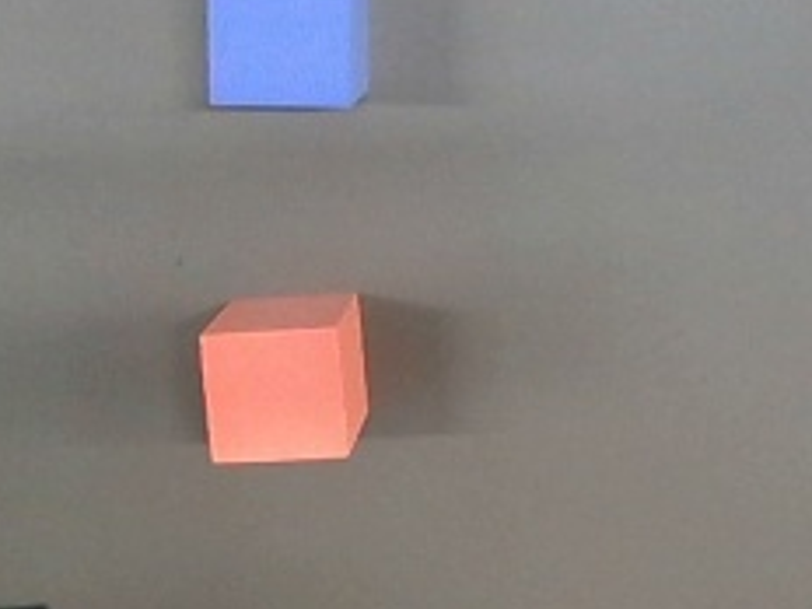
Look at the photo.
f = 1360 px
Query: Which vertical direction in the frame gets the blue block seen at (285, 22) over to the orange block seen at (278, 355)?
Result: down
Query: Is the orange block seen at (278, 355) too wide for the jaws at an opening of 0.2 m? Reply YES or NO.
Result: NO
